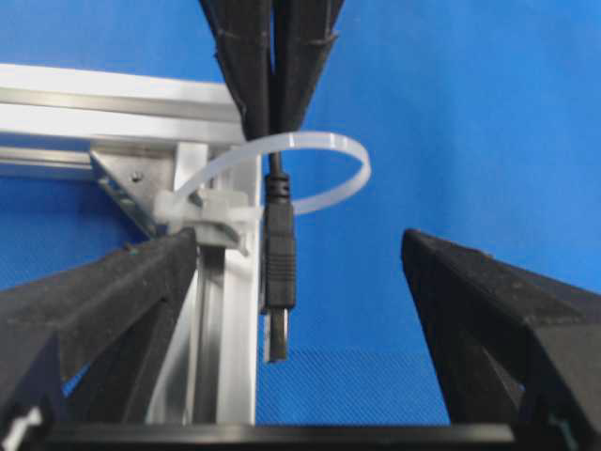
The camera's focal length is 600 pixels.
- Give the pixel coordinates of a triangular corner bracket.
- (128, 183)
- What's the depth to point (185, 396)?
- 167 millimeters
